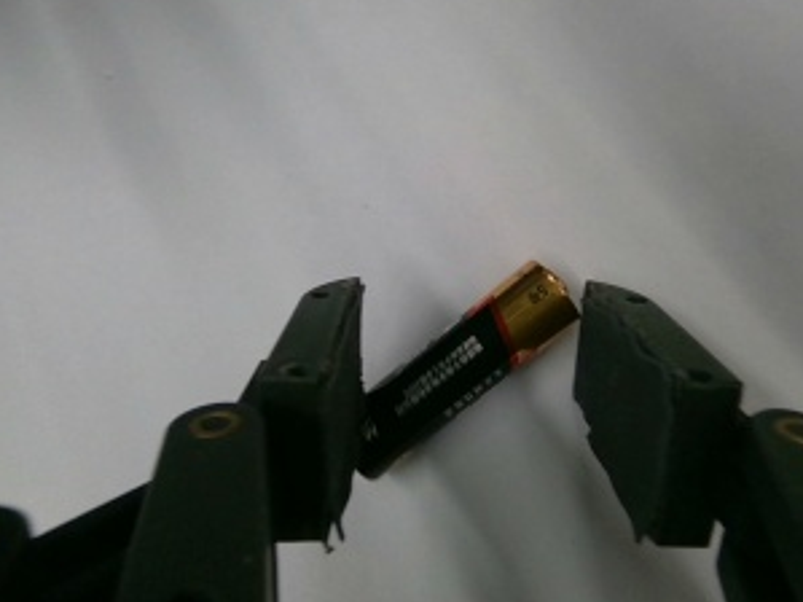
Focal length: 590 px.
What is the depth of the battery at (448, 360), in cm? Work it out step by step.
Actual size ≈ 1.2 cm
Edge pixels: (433, 341), (476, 396)
Size in pixels = sqrt((476 - 433)^2 + (396 - 341)^2) = 70 px
Distance = focal length * actual size / size in pixels = 590 * 1.2 / 70 = 10.1 cm
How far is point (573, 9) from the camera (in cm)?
13.0
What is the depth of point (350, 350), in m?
0.085
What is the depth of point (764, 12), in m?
0.120
